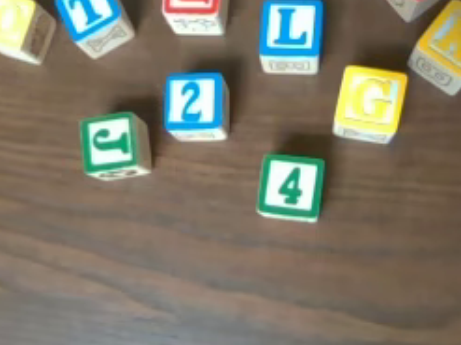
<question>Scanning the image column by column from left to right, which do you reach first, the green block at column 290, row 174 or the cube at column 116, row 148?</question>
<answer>the cube</answer>
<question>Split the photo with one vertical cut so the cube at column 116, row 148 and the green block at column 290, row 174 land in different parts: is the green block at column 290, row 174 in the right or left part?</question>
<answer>right</answer>
